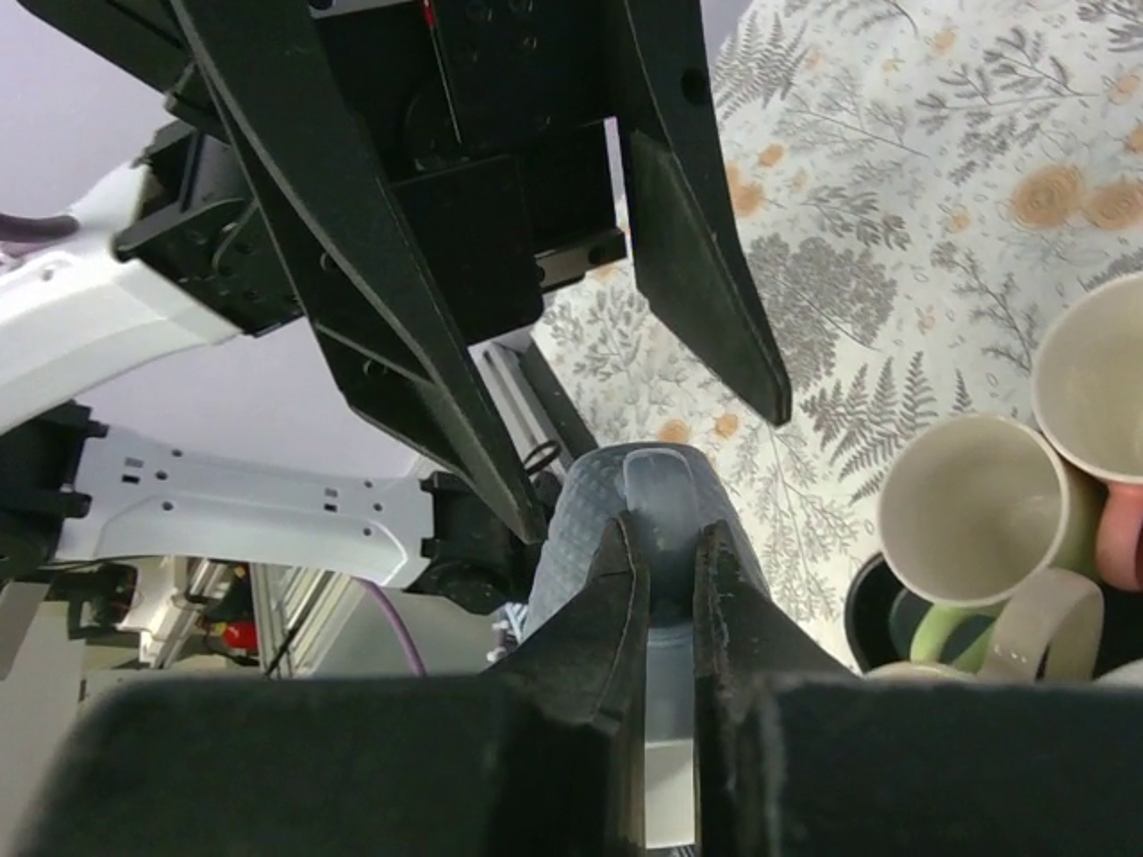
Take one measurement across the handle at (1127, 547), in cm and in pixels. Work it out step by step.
True size ≈ 3.8 cm
Edge pixels: (1127, 488), (1127, 590)
Apparent size = 590 - 488 = 102 px
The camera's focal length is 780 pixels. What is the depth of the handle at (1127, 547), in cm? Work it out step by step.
Distance = focal length × true size / apparent size = 780 × 3.8 / 102 = 29.1 cm
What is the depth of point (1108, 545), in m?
0.28
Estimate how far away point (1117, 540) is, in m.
0.28
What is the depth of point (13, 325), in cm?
28.8
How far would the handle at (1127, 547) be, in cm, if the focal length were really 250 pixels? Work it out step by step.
Distance = focal length × true size / apparent size = 250 × 3.8 / 102 = 9.3 cm
